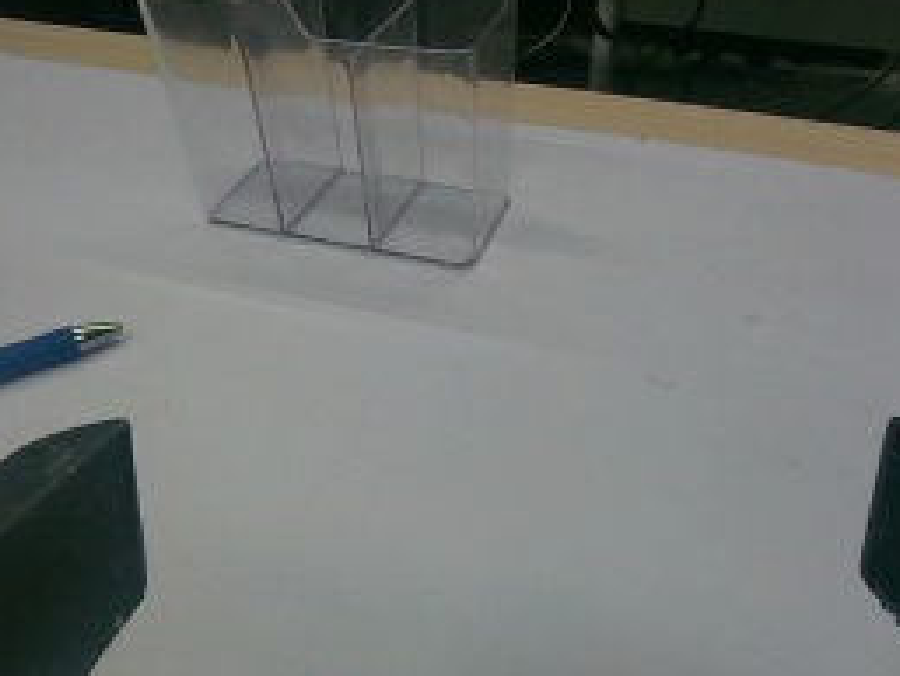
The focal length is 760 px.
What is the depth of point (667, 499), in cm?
22.4
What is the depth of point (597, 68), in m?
1.567
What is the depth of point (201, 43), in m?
0.270
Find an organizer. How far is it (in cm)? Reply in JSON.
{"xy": [334, 75], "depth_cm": 25.8}
